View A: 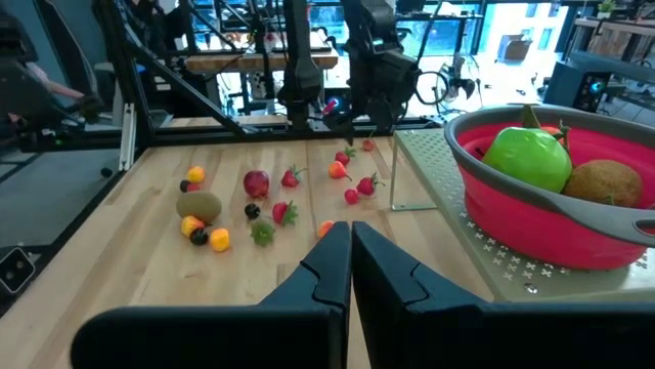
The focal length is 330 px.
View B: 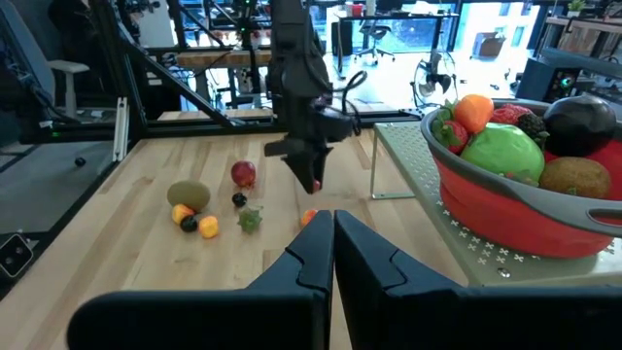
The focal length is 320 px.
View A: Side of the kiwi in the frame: left.
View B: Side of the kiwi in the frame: left.
